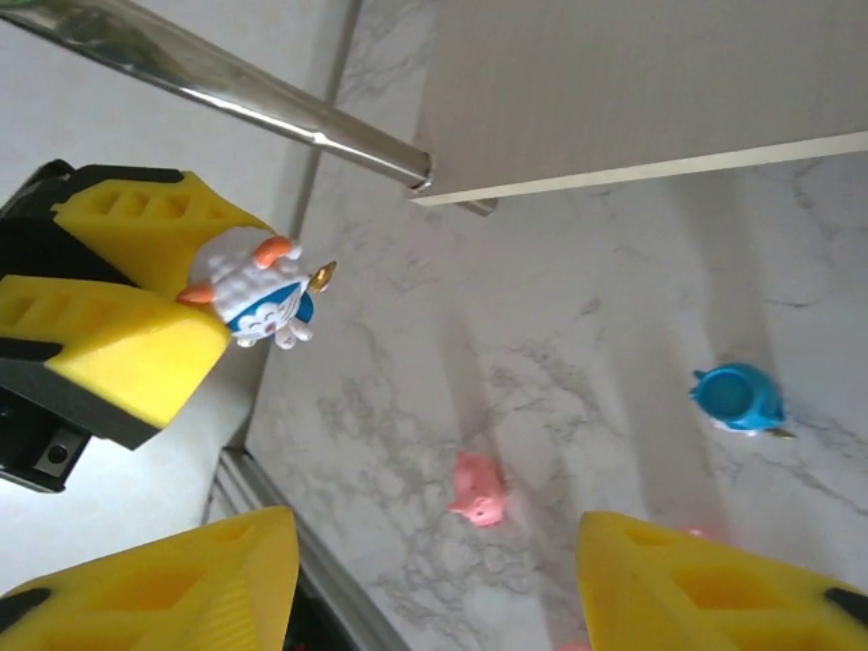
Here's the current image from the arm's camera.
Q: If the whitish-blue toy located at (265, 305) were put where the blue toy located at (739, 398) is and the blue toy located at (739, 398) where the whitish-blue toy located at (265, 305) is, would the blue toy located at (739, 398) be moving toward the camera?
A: yes
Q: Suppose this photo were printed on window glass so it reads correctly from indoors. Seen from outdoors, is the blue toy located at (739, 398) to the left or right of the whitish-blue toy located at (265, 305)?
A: left
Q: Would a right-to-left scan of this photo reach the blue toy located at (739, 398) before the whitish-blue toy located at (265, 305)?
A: yes
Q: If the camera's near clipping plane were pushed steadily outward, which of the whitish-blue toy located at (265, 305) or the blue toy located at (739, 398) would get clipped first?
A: the whitish-blue toy
